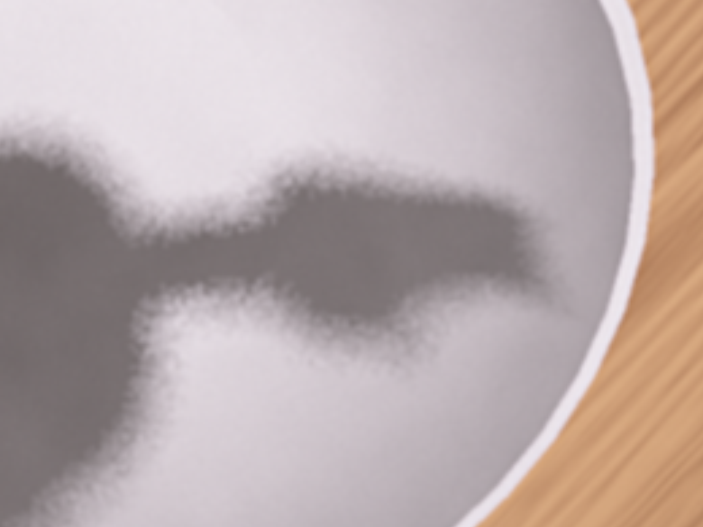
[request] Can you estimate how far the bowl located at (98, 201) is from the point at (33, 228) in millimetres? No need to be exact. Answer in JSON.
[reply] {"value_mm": 11}
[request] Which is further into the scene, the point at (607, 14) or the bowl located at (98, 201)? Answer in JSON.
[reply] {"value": "bowl located at (98, 201)"}
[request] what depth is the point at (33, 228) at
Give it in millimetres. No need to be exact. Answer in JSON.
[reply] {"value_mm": 216}
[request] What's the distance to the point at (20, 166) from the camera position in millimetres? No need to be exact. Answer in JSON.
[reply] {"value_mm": 210}
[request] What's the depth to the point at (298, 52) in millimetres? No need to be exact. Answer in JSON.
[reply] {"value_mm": 215}
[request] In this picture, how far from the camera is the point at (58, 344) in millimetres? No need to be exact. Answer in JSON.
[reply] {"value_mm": 225}
